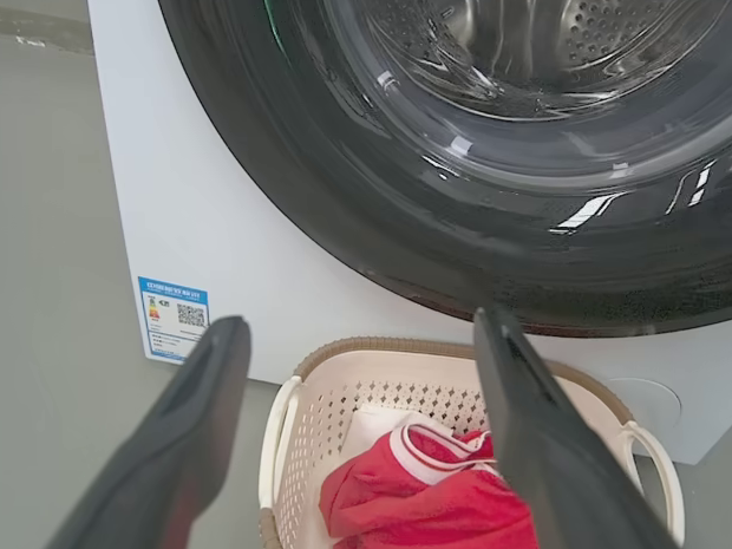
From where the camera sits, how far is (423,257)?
1.335 ft

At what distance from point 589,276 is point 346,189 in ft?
0.58

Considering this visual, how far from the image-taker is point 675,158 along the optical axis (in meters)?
0.36

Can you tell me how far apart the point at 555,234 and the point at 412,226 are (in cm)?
9.6

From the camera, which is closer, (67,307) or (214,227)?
(214,227)

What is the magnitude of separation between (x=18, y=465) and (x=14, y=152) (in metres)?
0.52

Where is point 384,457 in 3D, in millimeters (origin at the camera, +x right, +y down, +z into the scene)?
(14, 145, 468)

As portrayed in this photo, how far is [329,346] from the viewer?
477 mm

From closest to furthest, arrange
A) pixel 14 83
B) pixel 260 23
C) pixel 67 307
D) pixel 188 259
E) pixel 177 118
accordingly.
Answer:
pixel 260 23 < pixel 177 118 < pixel 188 259 < pixel 67 307 < pixel 14 83

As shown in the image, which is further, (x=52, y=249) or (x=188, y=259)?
(x=52, y=249)

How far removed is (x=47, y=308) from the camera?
0.64 metres

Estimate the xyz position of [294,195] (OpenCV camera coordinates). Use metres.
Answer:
(-0.050, -0.055, 0.395)

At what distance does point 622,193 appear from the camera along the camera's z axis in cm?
37.0

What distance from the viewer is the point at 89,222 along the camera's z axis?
2.419 ft

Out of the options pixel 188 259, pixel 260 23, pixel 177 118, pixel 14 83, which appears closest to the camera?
pixel 260 23

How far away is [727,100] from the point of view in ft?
1.10

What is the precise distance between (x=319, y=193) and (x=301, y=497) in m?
0.24

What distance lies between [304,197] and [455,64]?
0.14m

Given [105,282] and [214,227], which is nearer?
[214,227]

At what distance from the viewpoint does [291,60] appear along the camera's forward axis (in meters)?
0.35

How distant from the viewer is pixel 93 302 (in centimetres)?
65.1

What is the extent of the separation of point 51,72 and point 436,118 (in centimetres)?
92.8

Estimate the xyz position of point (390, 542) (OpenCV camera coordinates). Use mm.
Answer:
(17, 188, 418)
